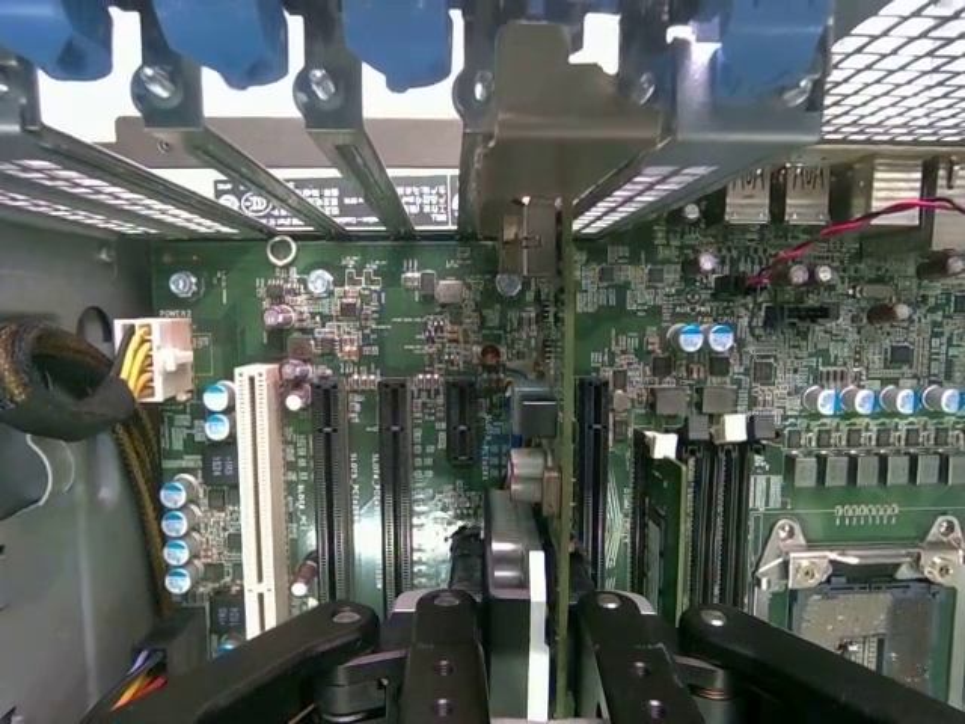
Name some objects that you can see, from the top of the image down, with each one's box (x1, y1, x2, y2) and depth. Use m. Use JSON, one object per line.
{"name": "blue plastic clip", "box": [0, 0, 113, 81], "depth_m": 0.064}
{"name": "blue plastic clip", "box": [154, 0, 288, 89], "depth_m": 0.065}
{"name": "cylindrical capacitor", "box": [915, 255, 965, 281], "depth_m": 0.181}
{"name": "cylindrical capacitor", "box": [865, 302, 912, 324], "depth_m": 0.180}
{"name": "cylindrical capacitor", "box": [668, 324, 704, 353], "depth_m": 0.181}
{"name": "cylindrical capacitor", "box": [701, 324, 736, 353], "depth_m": 0.181}
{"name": "white PCI slot", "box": [234, 364, 290, 640], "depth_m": 0.172}
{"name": "black expansion slot", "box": [378, 379, 413, 615], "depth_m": 0.187}
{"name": "black expansion slot", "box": [311, 379, 354, 602], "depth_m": 0.186}
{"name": "black expansion slot", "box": [576, 379, 609, 588], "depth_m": 0.180}
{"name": "black expansion slot", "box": [445, 379, 478, 466], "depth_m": 0.184}
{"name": "cylindrical capacitor", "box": [921, 385, 962, 415], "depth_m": 0.189}
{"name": "cylindrical capacitor", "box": [879, 385, 918, 415], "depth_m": 0.186}
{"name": "cylindrical capacitor", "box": [840, 385, 876, 415], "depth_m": 0.185}
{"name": "cylindrical capacitor", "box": [802, 386, 838, 416], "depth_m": 0.184}
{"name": "cylindrical capacitor", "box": [204, 413, 235, 442], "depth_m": 0.179}
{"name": "cylindrical capacitor", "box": [160, 474, 199, 510], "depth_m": 0.178}
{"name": "cylindrical capacitor", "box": [160, 504, 201, 538], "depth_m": 0.178}
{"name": "cylindrical capacitor", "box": [163, 532, 201, 566], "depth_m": 0.179}
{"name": "cylindrical capacitor", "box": [164, 560, 204, 596], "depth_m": 0.180}

